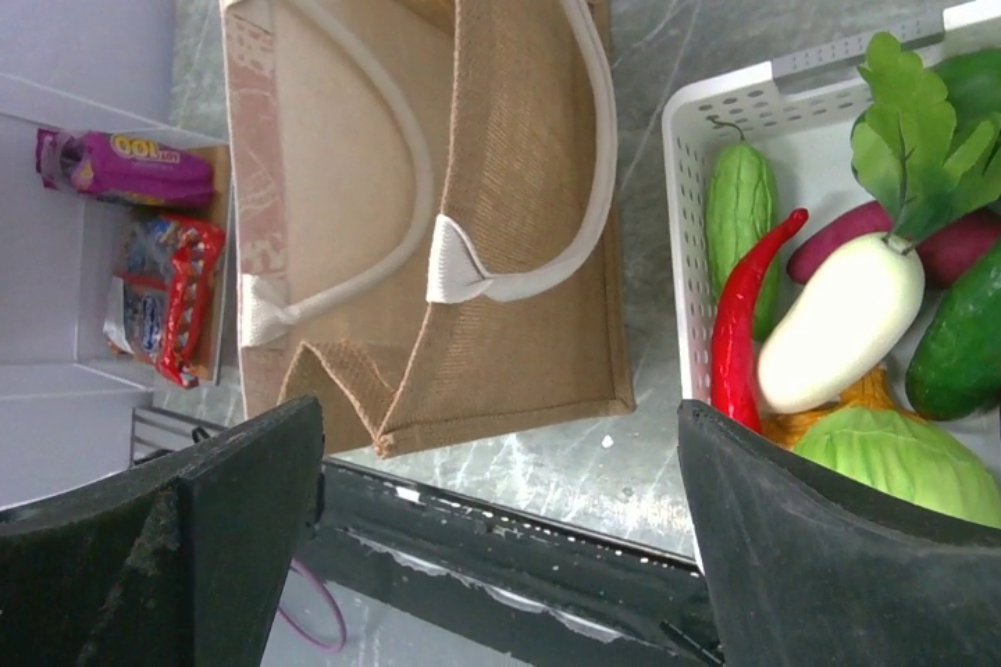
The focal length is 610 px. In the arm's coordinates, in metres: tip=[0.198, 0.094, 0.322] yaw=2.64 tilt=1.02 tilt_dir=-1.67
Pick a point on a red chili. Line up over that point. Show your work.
Red chili: pixel (748, 325)
Going straight down, the gripper lands at: (739, 371)
Error right in the image ≈ 0.003 m
Error up in the image ≈ 0.027 m
Image right, in the arm's axes = (cos(yaw), sin(yaw)) = (cos(2.64), sin(2.64)) = (-0.877, 0.481)
Image up, in the arm's axes = (-sin(yaw), cos(yaw)) = (-0.481, -0.877)
Move = error right × image right + error up × image up = 0.003 × (-0.877, 0.481) + 0.027 × (-0.481, -0.877) = (-0.016, -0.022) m
New position = tip + move = (0.198, 0.094) + (-0.016, -0.022) = (0.182, 0.072) m
Length of the move = √((-0.016)² + (-0.022)²) = 0.027 m
Lined up before moving (within 0.02 m)? 0.027 ≥ 0.02, so no
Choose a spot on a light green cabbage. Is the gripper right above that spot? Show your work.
Light green cabbage: pixel (893, 464)
Going straight down, the gripper lands at: (739, 371)
Error right in the image ≈ 0.078 m
Error up in the image ≈ -0.040 m
Image right, in the arm's axes = (cos(yaw), sin(yaw)) = (cos(2.64), sin(2.64)) = (-0.877, 0.481)
Image up, in the arm's axes = (-sin(yaw), cos(yaw)) = (-0.481, -0.877)
Move = error right × image right + error up × image up = 0.078 × (-0.877, 0.481) + (-0.040) × (-0.481, -0.877) = (-0.049, 0.073) m
New position = tip + move = (0.198, 0.094) + (-0.049, 0.073) = (0.149, 0.167) m
Length of the move = √((-0.049)² + 0.073²) = 0.088 m
Lined up (within 0.02 m)? 0.088 ≥ 0.02, so no
